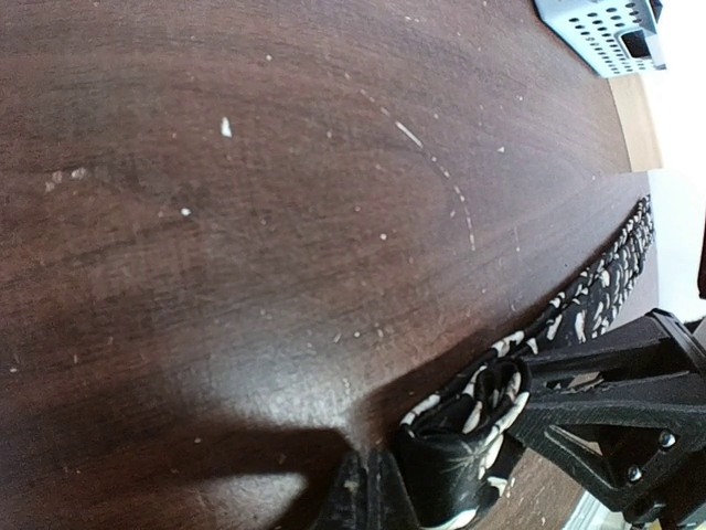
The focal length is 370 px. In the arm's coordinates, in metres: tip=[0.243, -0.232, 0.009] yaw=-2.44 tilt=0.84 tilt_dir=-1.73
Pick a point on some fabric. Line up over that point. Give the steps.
Fabric: at (457, 455)
Going straight down, the gripper lands at: (357, 460)
Offset right in the picture ≈ 0.017 m
Offset up in the picture ≈ 0.004 m
Picture right, in the arm's axes = (cos(yaw), sin(yaw)) = (cos(-2.44), sin(-2.44)) = (-0.764, -0.645)
Picture up, in the arm's axes = (-sin(yaw), cos(yaw)) = (0.645, -0.764)
Move = offset right · picture right + offset up · picture up = 0.017 · (-0.764, -0.645) + 0.004 · (0.645, -0.764) = (-0.010, -0.014) m
Target = tip + move = (0.243, -0.232) + (-0.010, -0.014) = (0.233, -0.246) m
Distance to move = √((-0.010)² + (-0.014)²) = 0.017 m
Lined up already (within 0.02 m)? 0.017 < 0.02, so yes
